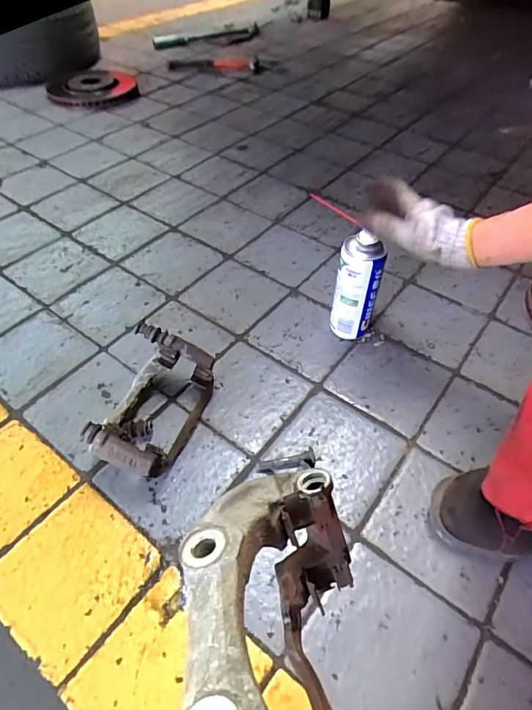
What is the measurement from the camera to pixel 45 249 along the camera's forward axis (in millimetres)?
854

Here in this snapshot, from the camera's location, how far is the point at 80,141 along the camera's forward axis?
45.89 inches

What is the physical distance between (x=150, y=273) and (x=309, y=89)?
100.5 centimetres

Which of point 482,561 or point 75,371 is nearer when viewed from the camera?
point 482,561

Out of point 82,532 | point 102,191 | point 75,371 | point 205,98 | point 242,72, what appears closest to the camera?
point 82,532

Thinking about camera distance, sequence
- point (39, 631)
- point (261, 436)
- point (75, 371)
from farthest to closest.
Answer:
point (75, 371) > point (261, 436) > point (39, 631)

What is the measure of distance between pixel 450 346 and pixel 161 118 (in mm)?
1069

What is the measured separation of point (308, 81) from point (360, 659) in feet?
5.299

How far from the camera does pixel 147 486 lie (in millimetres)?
545

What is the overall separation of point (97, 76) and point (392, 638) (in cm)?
167.9

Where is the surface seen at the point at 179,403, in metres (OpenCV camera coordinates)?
(-0.125, 0.071, 0.626)

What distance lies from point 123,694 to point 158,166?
1040 mm

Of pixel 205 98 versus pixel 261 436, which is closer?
pixel 261 436

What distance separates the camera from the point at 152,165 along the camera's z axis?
3.498 ft

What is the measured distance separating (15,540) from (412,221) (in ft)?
1.988

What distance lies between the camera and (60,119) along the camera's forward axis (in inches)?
48.60

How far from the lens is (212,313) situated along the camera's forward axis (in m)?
0.745

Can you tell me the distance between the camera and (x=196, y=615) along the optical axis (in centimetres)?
19.1

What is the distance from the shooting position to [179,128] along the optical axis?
1.225 metres

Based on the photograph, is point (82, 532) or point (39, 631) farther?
point (82, 532)

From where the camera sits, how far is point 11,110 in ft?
4.127

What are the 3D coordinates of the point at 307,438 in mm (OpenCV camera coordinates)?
(56, 113, 587)

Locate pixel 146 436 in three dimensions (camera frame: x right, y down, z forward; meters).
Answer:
(-0.163, 0.110, 0.585)
